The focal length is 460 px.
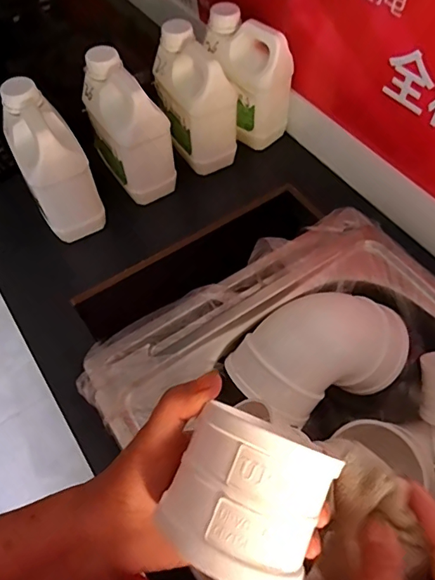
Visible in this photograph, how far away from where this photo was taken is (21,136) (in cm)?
59.0

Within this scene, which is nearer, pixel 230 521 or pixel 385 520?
pixel 230 521

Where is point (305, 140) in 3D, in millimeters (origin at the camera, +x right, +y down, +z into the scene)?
(140, -236, 726)

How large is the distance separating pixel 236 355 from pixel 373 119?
0.437 meters

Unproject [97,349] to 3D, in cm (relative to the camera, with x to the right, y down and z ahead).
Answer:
(-14.7, 7.3, 56.7)

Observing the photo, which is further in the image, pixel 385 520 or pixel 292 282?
pixel 292 282

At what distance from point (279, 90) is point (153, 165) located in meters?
0.211

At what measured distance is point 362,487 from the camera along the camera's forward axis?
0.915 ft

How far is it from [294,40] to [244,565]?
67.2cm

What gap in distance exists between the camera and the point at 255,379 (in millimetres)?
525

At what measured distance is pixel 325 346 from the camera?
0.522m

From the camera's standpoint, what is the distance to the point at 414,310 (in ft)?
1.913

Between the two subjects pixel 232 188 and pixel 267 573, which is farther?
pixel 232 188

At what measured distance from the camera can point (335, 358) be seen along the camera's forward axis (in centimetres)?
52.2

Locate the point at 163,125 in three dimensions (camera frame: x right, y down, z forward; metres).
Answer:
(-0.072, -0.218, 0.613)

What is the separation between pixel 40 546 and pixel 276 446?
0.523 ft

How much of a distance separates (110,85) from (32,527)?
1.748ft

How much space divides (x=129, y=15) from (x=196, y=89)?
41.0cm

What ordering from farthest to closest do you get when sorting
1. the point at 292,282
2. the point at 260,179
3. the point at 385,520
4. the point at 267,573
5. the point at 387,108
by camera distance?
the point at 260,179
the point at 387,108
the point at 292,282
the point at 385,520
the point at 267,573

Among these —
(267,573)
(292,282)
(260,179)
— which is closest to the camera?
(267,573)

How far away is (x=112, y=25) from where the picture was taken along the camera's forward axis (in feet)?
2.958

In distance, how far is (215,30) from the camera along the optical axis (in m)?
0.643

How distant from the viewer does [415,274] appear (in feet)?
1.914
